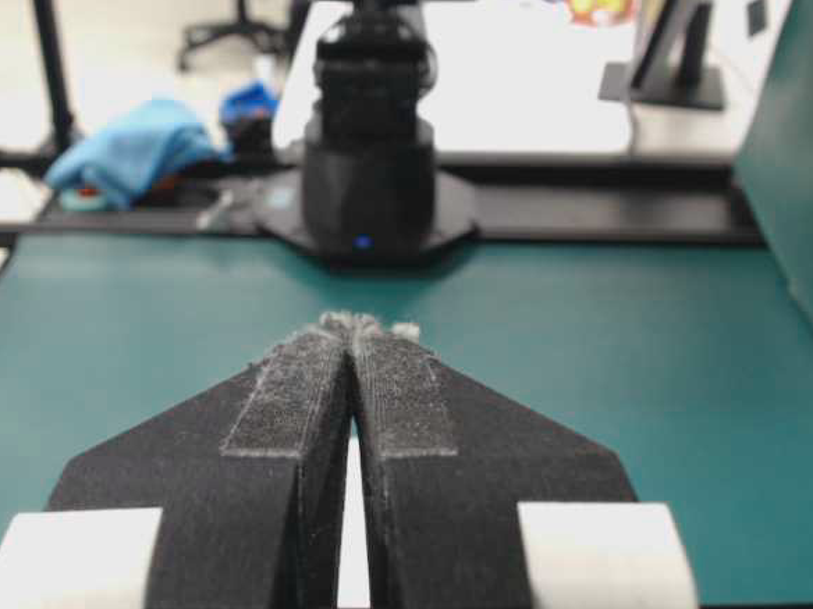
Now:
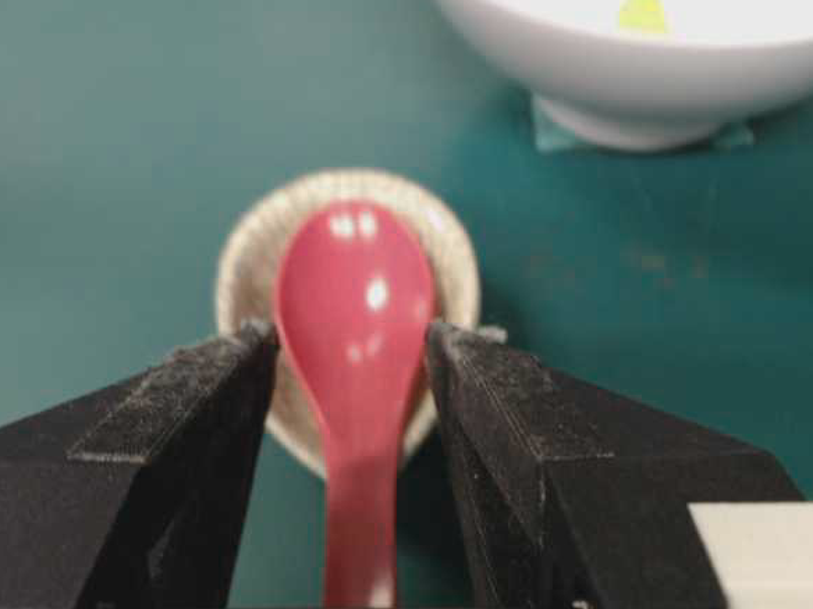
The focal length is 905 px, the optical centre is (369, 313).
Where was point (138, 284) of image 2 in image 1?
out of view
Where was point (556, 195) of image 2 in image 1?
out of view
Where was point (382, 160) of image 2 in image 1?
out of view
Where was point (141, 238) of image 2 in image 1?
out of view
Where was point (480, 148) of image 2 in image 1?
out of view
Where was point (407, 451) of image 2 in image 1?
out of view
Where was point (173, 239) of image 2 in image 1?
out of view
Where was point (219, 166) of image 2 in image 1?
out of view
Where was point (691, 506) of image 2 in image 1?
on the gripper
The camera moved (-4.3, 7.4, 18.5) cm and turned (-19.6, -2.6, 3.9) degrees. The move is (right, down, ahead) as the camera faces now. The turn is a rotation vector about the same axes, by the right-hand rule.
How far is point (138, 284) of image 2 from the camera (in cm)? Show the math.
Match in image 1: out of view, so can't triangulate
Depth ≈ 26.0 cm
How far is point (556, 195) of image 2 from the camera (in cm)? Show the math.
Match in image 1: out of view, so can't triangulate
Depth ≈ 27.2 cm
